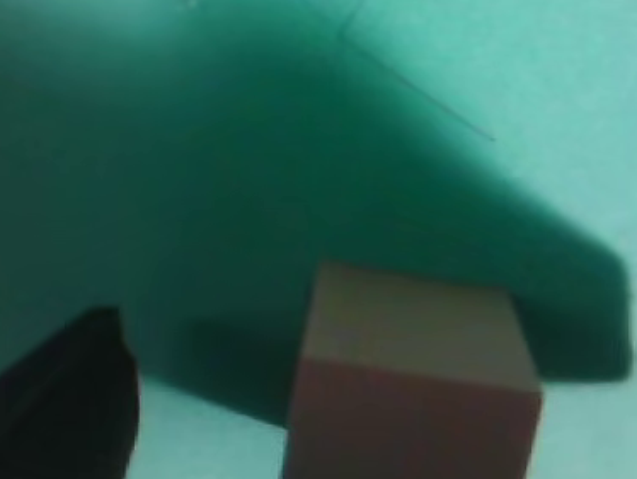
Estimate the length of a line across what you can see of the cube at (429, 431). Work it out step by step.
Physical span: about 2.9 cm
Edges: (289, 409), (531, 448)
Span in the image = sqrt((531 - 289)^2 + (448 - 409)^2) = 245 px
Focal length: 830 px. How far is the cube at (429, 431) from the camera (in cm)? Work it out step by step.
Depth = focal length * physical span / span in the image = 830 * 2.9 / 245 = 9.8 cm
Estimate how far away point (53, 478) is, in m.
0.09
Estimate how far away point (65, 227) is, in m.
0.13
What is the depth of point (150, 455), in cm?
13.9
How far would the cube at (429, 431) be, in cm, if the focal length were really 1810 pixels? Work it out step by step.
Depth = focal length * physical span / span in the image = 1810 * 2.9 / 245 = 21.4 cm
